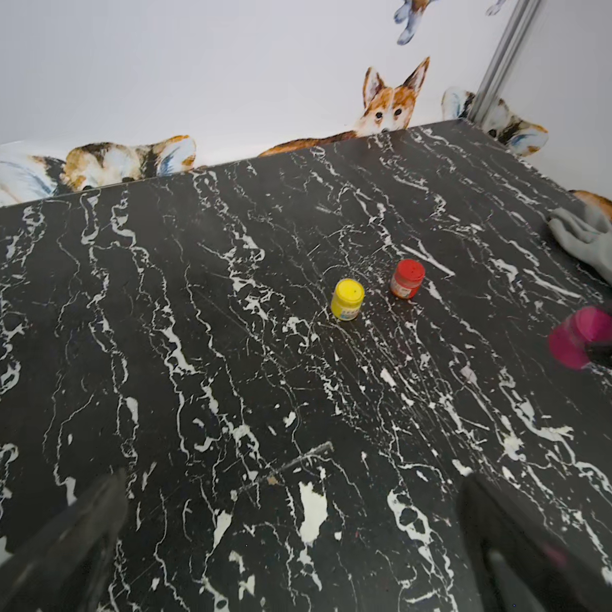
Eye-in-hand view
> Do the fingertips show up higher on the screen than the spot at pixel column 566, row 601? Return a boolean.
True.
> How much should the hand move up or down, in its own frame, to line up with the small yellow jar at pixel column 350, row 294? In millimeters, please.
Down 79 millimeters.
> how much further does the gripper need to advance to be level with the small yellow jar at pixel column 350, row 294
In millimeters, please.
277 millimeters.
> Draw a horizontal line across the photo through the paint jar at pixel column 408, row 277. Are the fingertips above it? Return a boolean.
False.
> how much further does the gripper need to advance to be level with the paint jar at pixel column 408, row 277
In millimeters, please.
307 millimeters.
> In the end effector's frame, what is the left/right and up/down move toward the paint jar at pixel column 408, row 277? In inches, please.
Right 5.3 inches; down 2.9 inches.
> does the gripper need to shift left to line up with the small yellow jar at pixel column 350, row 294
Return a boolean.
False
